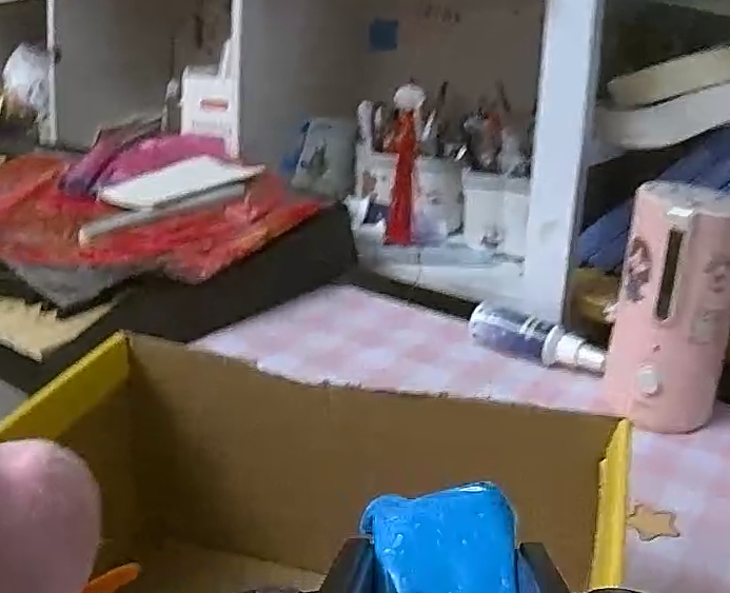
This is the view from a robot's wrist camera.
Pick the nearer of the open yellow box at <362, 454> and the spot at pixel <671, 64>. Format: JSON
Answer:
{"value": "open yellow box at <362, 454>"}
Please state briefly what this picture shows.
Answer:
The picture shows a gripper holding an item over an open cardboard box on a cluttered desk with shelves behind it.
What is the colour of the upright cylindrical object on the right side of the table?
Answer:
Pink
So how far is the spot at pixel <15, 78> from the spot at pixel <566, 419>, in inches? Format: JSON
Answer:
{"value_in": 49.2}
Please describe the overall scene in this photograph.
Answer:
The photograph shows a desk covered with a checked cloth, with an open box in the foreground and a gripper holding an object above it. A bottle lies on its side on the cloth near an upright cylindrical object. Behind them are shelf compartments containing various items, including containers filled with pens or similar tools, and a pile of assorted materials lies to the left.
Not the pixel distance, the real one: how far is the open yellow box at <362, 454> from the blue packet at <444, 580>, in inches? Format: JSON
Answer:
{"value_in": 8.8}
